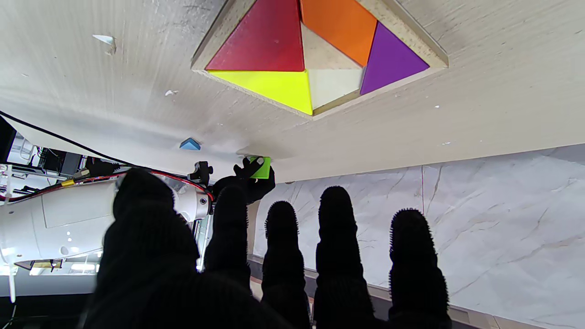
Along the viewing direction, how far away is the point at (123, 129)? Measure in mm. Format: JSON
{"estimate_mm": 476}
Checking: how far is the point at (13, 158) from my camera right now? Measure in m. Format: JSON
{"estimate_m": 1.626}
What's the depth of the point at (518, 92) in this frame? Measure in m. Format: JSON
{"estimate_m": 0.239}
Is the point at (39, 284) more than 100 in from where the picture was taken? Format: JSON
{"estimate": true}
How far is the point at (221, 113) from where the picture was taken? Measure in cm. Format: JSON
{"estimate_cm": 35.8}
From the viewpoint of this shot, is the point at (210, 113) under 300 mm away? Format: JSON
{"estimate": false}
